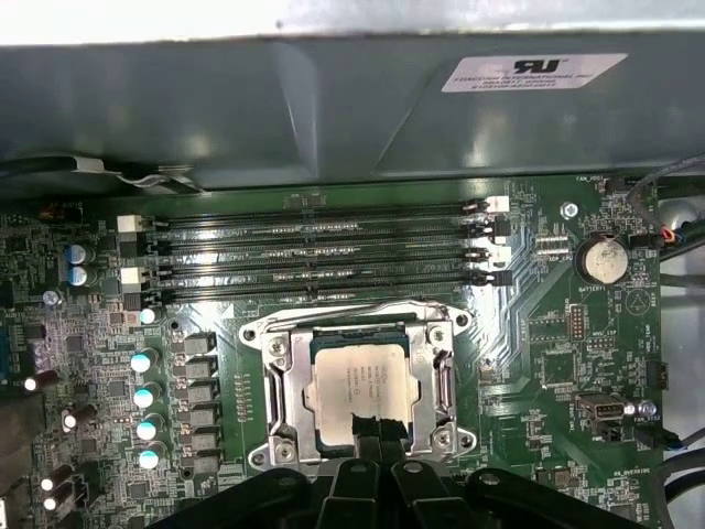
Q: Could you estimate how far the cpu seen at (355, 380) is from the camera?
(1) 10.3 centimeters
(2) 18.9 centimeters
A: 2
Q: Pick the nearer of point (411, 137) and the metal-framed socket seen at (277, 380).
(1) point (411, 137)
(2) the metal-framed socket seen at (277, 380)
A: 1
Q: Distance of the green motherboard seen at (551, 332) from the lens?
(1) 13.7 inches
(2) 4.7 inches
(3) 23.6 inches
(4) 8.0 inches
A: 4
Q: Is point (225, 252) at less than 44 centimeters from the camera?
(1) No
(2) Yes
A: 2
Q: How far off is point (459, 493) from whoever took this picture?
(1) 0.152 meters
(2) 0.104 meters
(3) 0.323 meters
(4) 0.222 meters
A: 2
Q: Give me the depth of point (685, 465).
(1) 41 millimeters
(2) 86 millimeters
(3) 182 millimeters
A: 3
